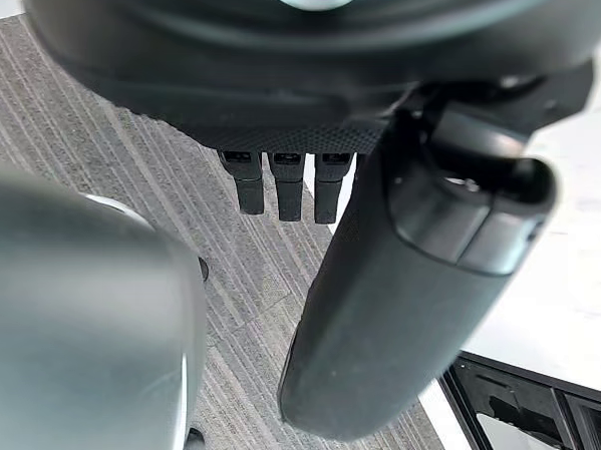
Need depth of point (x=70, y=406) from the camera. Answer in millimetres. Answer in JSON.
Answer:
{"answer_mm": 78}
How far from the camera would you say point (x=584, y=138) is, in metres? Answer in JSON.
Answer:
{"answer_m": 0.245}
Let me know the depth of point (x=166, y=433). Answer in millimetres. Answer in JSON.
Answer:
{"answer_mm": 97}
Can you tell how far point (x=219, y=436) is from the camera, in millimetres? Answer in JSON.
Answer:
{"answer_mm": 573}
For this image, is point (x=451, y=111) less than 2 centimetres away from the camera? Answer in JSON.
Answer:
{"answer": false}
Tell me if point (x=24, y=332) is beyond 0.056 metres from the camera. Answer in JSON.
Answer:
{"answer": true}
